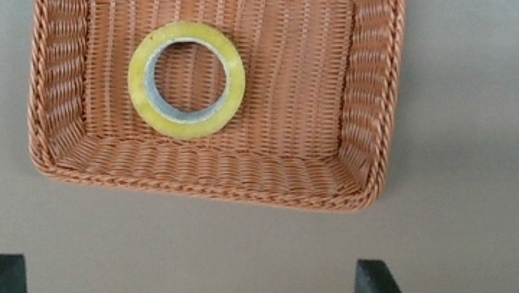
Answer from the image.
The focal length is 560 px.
For the tape, the width is 4.4 inches.
The actual distance between the tape near (188, 80) and the brown basket near (58, 74) is close to 5.1 inches.
The tape lies at roughly 23.1 inches from the camera.
